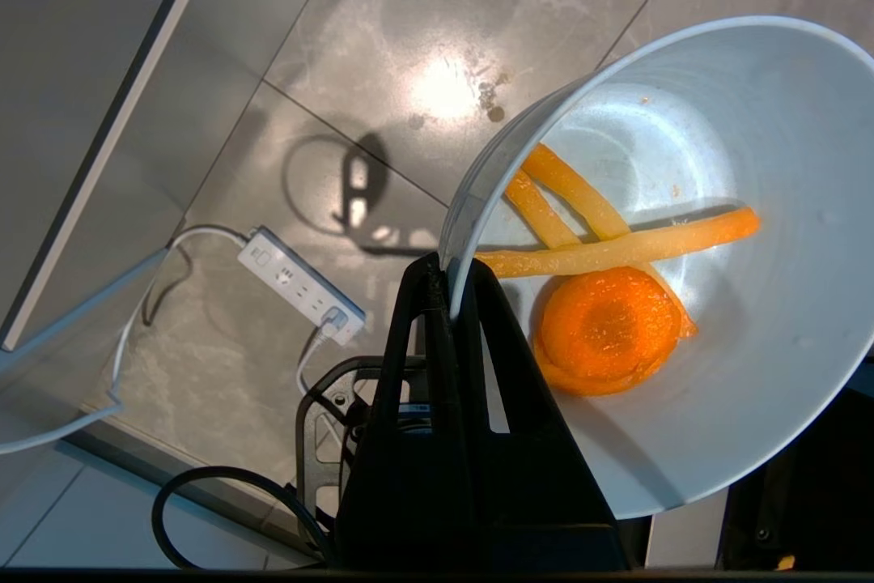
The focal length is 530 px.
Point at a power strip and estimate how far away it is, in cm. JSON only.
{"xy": [266, 256], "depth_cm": 77.6}
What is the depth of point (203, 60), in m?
0.405
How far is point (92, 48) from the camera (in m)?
0.255
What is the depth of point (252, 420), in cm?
90.9
